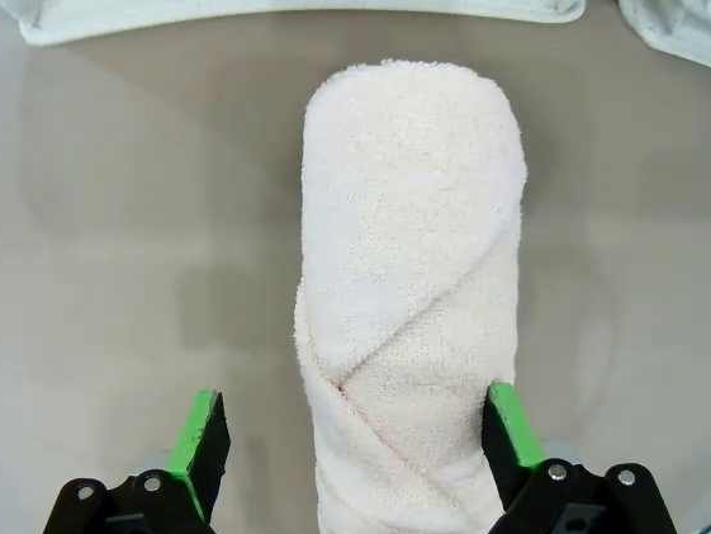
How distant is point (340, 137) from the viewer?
0.130m

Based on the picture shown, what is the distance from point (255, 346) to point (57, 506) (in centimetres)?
11.7

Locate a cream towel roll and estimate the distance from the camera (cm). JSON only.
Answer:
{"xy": [408, 302], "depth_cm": 12.9}

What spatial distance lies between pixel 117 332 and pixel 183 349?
0.106 feet

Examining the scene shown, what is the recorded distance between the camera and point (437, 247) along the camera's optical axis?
0.129m

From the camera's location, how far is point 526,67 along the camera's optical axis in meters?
0.187

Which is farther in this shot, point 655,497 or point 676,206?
point 676,206

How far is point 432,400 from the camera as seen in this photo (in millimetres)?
133

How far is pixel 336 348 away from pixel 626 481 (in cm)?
8.8

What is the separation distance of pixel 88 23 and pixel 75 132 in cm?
5.1

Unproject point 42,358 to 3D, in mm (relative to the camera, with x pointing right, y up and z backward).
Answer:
(-151, -44, -182)

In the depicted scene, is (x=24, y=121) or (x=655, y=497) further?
(x=24, y=121)

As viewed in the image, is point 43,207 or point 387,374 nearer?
point 387,374

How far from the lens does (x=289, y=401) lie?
19.3cm

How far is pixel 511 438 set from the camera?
0.106 meters

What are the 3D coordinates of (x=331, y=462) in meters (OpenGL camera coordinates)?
(-0.008, -0.066, -0.146)

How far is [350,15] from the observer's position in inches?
7.11

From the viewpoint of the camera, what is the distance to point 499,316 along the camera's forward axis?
0.453ft
